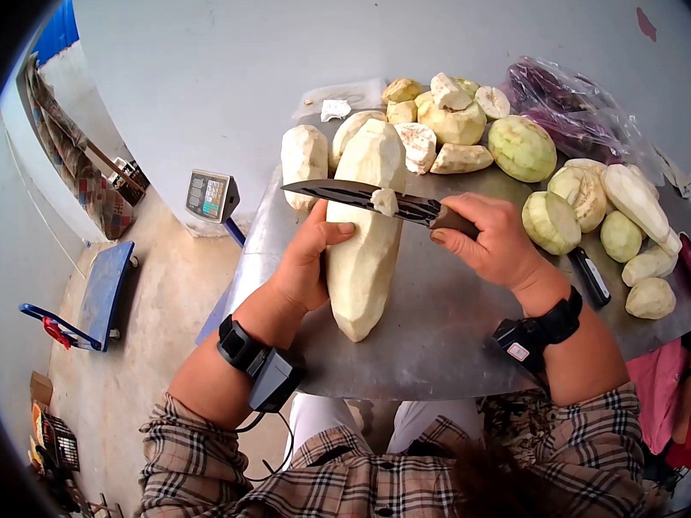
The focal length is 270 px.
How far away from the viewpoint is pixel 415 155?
40.4 centimetres

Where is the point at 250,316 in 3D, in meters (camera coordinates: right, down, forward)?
(-0.091, 0.054, 0.236)

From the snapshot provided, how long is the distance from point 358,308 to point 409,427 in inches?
15.95

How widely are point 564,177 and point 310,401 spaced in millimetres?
696

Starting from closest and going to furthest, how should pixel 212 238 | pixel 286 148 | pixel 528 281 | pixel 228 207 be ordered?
pixel 528 281 → pixel 286 148 → pixel 228 207 → pixel 212 238

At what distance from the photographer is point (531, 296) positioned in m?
0.204

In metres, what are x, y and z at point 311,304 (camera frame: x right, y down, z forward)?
(-0.034, 0.045, 0.260)

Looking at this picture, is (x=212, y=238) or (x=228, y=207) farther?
(x=212, y=238)

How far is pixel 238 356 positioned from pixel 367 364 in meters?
0.135

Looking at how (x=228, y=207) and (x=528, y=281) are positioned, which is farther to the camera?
(x=228, y=207)

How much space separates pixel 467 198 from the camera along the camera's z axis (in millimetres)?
219

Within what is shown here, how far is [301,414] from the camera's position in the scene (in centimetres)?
53.1

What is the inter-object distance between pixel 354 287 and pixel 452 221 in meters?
0.108

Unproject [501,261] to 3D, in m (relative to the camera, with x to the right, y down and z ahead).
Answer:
(0.135, 0.002, 0.202)

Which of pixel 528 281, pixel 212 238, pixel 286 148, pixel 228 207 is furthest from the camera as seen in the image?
pixel 212 238

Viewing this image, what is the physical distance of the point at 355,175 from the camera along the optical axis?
0.741 ft

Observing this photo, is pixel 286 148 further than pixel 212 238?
No

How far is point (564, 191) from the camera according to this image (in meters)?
0.307

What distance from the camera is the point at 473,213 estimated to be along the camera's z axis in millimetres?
213

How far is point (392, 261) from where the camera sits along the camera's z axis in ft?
0.822

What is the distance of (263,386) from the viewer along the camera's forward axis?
0.692 feet

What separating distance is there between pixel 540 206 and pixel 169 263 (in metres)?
1.847

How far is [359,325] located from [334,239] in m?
0.094
